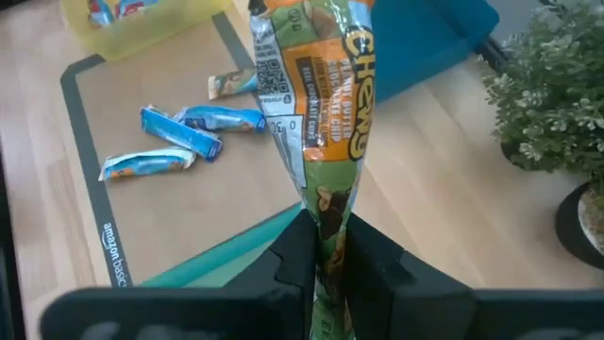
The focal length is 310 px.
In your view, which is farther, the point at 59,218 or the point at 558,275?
the point at 59,218

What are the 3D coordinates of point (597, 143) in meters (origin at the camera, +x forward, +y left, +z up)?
(0.245, -0.241, 0.021)

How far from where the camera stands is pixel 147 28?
486 millimetres

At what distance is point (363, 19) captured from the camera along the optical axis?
74 millimetres

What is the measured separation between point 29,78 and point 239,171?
409mm

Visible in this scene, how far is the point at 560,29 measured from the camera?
269 mm

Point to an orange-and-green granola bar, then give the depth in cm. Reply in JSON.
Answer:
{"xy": [325, 123], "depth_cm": 7.8}

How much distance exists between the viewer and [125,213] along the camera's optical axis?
0.41 m

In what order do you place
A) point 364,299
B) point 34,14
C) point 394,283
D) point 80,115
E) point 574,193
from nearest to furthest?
point 394,283 → point 364,299 → point 574,193 → point 80,115 → point 34,14

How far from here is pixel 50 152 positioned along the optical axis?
454 mm

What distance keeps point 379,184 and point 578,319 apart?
37.7 centimetres

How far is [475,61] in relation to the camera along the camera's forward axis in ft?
1.48

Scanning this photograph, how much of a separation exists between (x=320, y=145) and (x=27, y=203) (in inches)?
20.81

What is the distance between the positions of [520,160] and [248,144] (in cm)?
35.4

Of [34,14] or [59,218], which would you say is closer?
[59,218]

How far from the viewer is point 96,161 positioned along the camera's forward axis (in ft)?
1.46

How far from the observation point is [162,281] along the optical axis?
14.85 inches

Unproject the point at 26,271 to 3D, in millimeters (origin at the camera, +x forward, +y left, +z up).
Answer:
(396, 359, -135)
